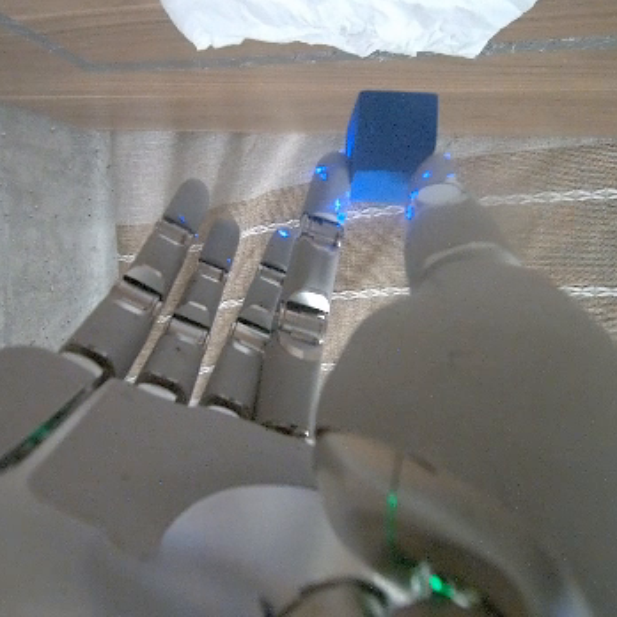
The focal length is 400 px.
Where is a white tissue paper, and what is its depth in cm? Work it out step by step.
Position in the image: (360, 15)
Opposite edges: (171, 18), (515, 18)
Size in pixels = 515 - 171 = 344 px
Physical size ≈ 19.5 cm
Depth = focal length × physical size / size in pixels = 400 × 19.5 / 344 = 22.7 cm
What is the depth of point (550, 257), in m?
0.494
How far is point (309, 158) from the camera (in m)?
0.583
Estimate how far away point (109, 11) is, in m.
0.261
